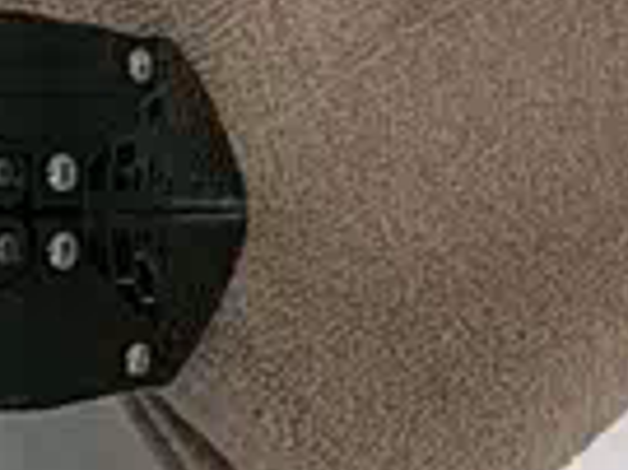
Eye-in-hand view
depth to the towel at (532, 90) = 9 in
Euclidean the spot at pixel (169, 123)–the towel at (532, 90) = 3 in
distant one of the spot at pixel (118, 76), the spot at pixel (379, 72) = the spot at pixel (379, 72)
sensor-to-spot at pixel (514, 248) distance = 9 in
